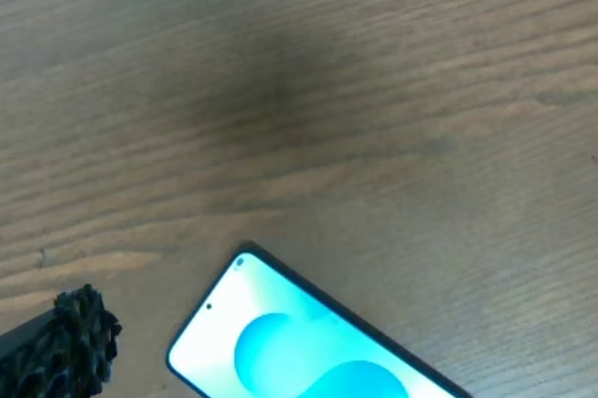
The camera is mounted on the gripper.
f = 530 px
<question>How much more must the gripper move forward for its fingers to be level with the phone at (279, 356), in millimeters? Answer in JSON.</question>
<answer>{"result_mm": 129}</answer>
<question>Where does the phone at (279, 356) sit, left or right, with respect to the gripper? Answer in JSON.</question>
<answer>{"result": "left"}</answer>
